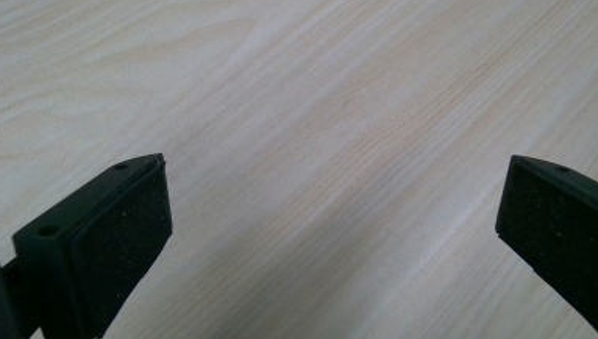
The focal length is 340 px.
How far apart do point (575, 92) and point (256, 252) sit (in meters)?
0.182

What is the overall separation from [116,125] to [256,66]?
0.206ft

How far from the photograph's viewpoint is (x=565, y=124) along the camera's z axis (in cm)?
16.5

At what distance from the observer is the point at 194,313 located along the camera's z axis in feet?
0.390

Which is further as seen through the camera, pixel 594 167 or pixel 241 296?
pixel 594 167

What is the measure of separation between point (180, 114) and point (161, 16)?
0.163 ft

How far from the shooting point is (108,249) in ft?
0.222

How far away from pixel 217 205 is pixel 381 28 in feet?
0.382

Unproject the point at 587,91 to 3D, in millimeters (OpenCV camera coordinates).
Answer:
(154, -42, 174)

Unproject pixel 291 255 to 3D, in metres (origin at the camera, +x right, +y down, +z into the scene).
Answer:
(-0.003, 0.033, 0.129)

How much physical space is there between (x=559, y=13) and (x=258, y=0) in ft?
0.565

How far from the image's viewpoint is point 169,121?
5.42 inches

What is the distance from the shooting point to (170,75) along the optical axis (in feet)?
0.472

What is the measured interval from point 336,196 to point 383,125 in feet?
0.131

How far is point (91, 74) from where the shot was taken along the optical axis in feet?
0.457

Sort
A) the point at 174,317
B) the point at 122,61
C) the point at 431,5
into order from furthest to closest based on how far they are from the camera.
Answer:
the point at 431,5 → the point at 122,61 → the point at 174,317

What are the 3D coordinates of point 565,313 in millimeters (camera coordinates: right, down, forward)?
(110, 59, 136)

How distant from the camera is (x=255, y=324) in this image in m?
0.120

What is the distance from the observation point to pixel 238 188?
0.438 ft

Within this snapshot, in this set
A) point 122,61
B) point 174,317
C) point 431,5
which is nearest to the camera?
point 174,317

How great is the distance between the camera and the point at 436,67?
0.164 m

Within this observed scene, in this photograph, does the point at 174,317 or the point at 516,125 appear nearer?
the point at 174,317

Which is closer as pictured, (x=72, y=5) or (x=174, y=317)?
(x=174, y=317)
